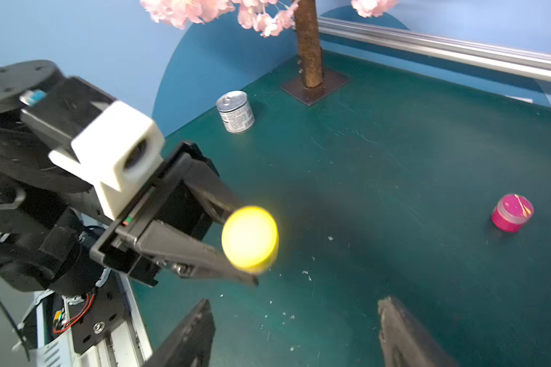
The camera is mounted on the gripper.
In camera depth, does carrying the yellow lid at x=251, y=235 to the pink jar take it farther from the lens or closer to the lens?
farther
Which horizontal direction does the pink jar take toward the yellow lid in this image, right or left?
left
